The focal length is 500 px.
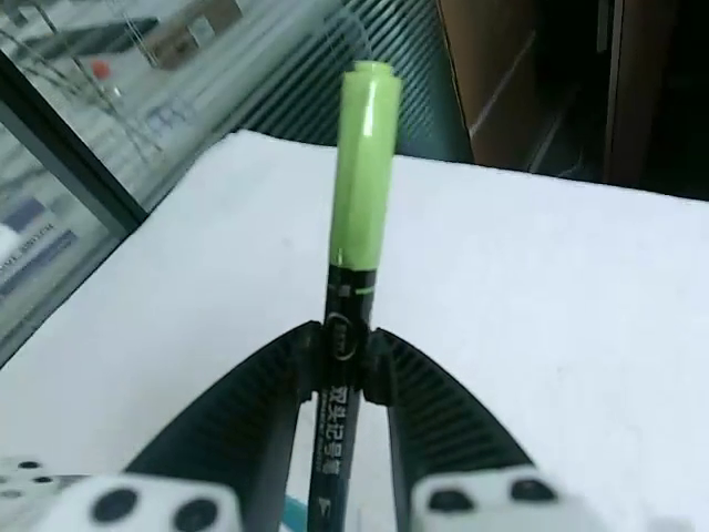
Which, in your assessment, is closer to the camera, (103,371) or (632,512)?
(632,512)

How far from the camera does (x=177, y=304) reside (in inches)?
20.59

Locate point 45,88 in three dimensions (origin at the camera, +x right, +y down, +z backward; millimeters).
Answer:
(-379, -211, -591)

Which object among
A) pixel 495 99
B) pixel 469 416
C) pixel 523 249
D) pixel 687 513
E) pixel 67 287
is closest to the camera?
pixel 469 416

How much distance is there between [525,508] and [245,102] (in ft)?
2.681

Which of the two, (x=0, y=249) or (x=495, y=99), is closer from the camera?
(x=0, y=249)

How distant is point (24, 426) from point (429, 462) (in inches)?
20.88

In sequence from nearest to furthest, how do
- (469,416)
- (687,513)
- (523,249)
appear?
(469,416), (687,513), (523,249)

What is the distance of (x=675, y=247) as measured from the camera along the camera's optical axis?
0.397 metres

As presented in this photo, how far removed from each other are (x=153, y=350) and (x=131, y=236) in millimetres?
200

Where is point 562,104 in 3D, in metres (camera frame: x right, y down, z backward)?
(0.597, -0.493, -1.528)

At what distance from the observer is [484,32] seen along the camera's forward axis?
1.115 m

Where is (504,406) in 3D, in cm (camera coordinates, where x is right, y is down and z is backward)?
(9.7, 9.8, -35.2)

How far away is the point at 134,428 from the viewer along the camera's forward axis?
0.439m

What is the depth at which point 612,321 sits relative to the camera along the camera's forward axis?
0.371m

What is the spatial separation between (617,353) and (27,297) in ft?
2.105

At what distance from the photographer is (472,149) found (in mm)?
1216

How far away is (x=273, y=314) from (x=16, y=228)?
35.5 centimetres

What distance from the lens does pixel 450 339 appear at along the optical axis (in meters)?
0.399

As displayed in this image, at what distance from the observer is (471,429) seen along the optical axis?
95 mm

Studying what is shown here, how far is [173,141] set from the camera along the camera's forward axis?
0.727 meters

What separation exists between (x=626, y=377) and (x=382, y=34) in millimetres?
841

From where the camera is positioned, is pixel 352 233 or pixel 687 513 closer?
pixel 352 233
